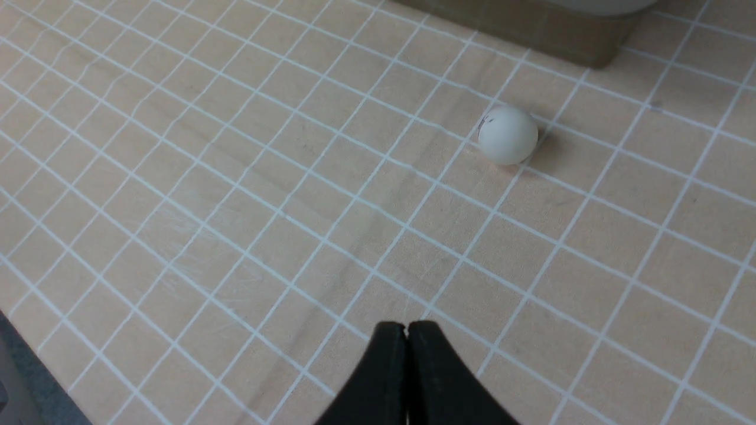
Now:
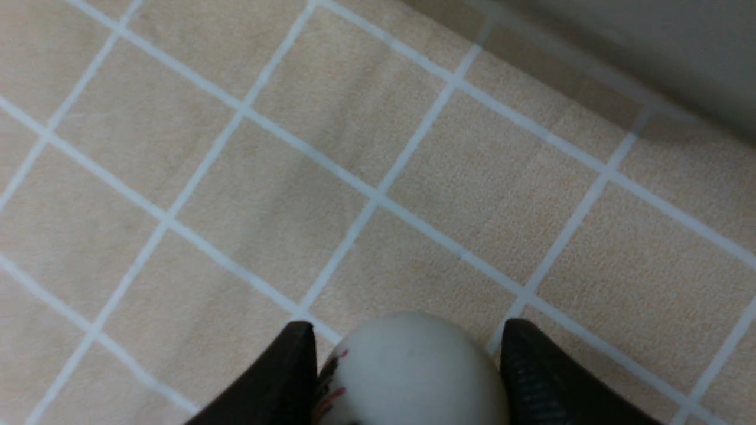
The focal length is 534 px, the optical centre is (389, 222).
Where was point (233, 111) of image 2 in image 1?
[438, 79]
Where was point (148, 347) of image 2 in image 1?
[411, 157]
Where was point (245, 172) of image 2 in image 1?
[444, 98]
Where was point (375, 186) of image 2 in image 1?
[493, 96]
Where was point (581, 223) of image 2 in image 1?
[570, 97]
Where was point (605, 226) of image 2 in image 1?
[579, 97]
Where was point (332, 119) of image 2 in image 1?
[475, 77]
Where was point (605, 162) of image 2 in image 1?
[577, 77]
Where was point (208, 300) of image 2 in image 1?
[433, 139]
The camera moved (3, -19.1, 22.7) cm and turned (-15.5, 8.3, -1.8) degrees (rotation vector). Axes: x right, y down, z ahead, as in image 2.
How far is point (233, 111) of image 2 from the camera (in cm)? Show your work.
In image 1: (438, 79)
Lens distortion: small
With the camera's turn undone = (438, 79) rotated by (15.5, -8.3, 1.8) degrees = (369, -91)
Parallax in y = -91 − 111 = -202 px
Pixels from centre = -91 − 222 = -313 px
Depth = (focal length × move down − pixels from centre × move ahead) / parallax = (534 × (-19.1) − (-313) × 22.7) / (-202) = (-10199.4 − (-7105.1)) / (-202) = -3094.3 / (-202) = 15.3 cm
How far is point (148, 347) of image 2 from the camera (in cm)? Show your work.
In image 1: (411, 157)
Lens distortion: small
With the camera's turn undone = (411, 157) rotated by (15.5, -8.3, 1.8) degrees = (336, 0)
Parallax in y = 0 − 347 = -347 px
Pixels from centre = 0 − 222 = -222 px
Depth = (focal length × move down − pixels from centre × move ahead) / parallax = (534 × (-19.1) − (-222) × 22.7) / (-347) = (-10199.4 − (-5039.4)) / (-347) = -5160 / (-347) = 14.9 cm
